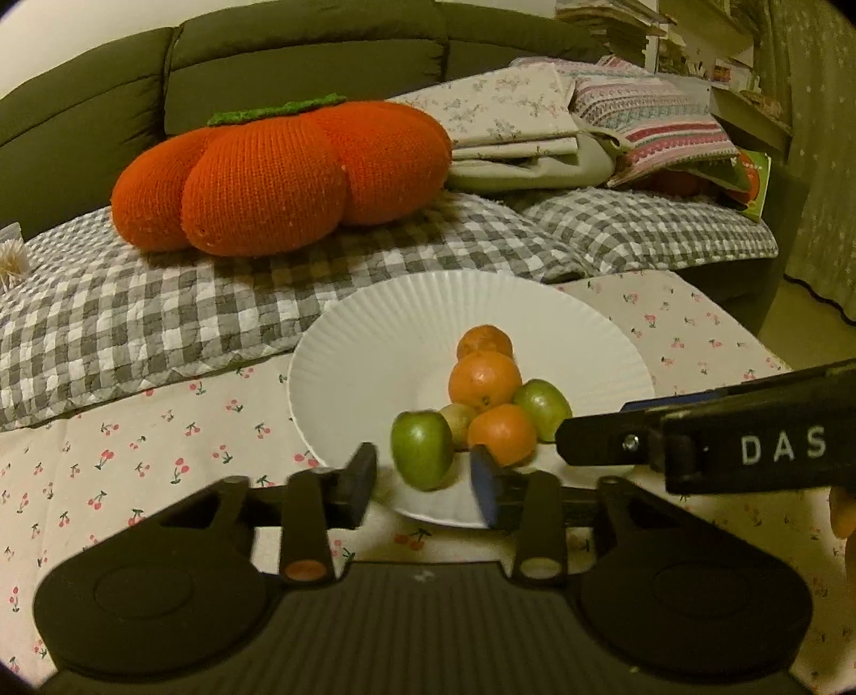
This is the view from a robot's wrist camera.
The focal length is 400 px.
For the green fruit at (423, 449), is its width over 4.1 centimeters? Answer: No.
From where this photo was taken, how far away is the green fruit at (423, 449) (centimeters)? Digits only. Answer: 14.5
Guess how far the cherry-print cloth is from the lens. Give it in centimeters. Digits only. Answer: 19.5
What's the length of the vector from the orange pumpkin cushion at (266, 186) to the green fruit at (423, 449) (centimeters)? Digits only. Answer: 21.1
